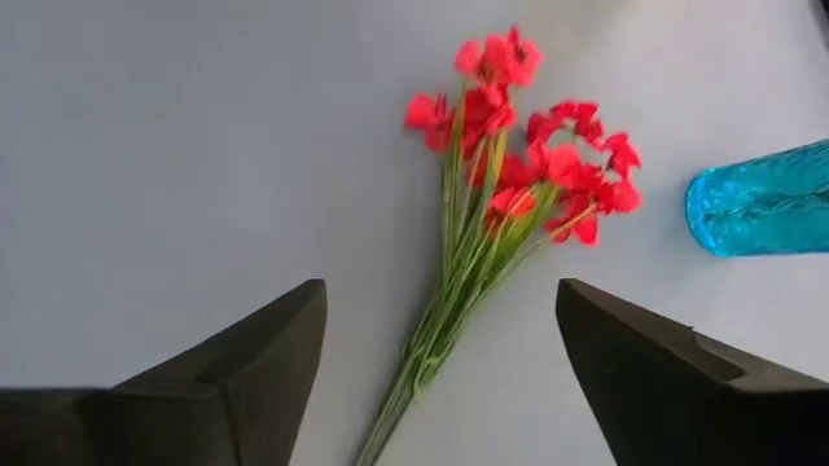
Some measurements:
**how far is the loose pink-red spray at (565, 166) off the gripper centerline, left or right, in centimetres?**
6.9 cm right

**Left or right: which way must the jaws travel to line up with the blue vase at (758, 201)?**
Right

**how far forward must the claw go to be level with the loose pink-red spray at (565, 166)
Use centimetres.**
~12.0 cm

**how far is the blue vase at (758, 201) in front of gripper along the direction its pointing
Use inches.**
~5.5 in

